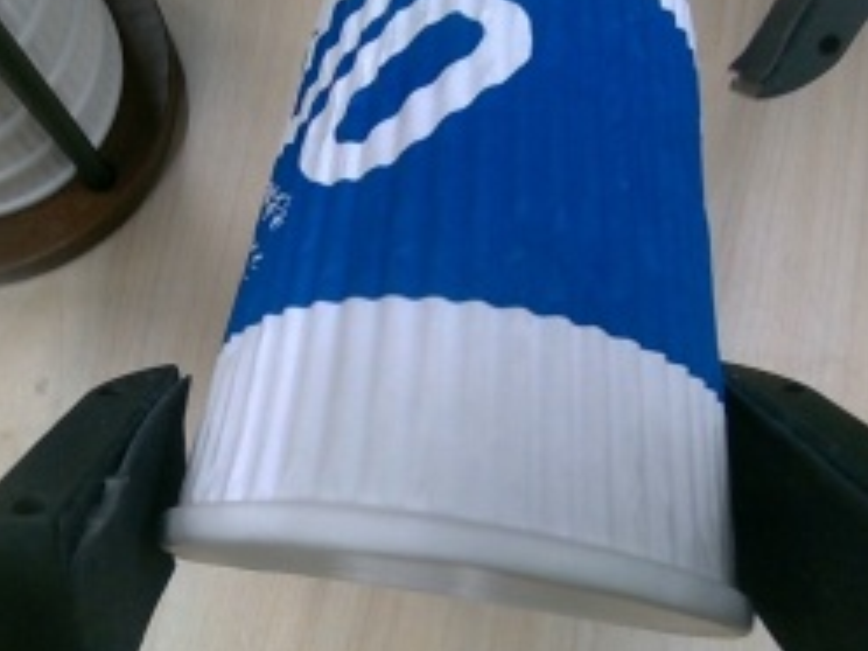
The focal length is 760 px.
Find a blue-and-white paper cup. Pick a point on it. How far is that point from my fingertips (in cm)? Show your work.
Where the fingertips would meet: pixel (433, 414), depth ≈ 11.4 cm
Blue-and-white paper cup: pixel (463, 439), depth ≈ 5.9 cm
Ahead = object depth − fingertip depth = 5.9 − 11.4 = -5.5 cm
Right of the fingertips ≈ -0.2 cm
Down from the fingertips ≈ -0.2 cm
Distance = √(ahead² + right² + down²) = √((-5.5)² + (-0.2)² + (-0.2)²) = 5.5 cm
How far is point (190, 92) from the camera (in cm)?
21.0
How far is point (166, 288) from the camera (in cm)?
20.0
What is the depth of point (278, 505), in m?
0.06
